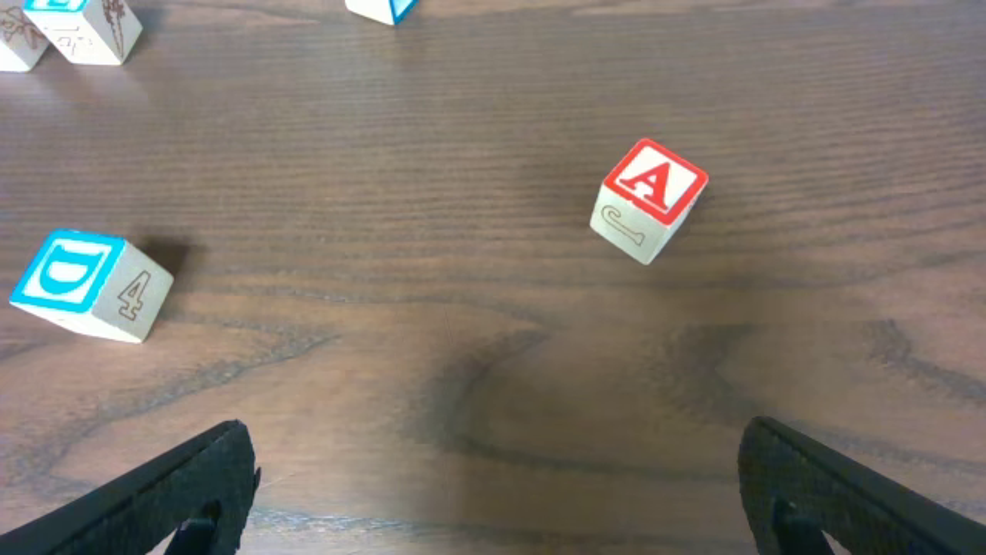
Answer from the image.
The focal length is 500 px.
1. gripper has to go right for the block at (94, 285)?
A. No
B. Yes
A.
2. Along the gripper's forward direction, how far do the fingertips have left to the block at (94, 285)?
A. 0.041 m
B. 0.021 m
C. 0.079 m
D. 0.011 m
C.
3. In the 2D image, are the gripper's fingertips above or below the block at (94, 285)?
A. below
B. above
A.
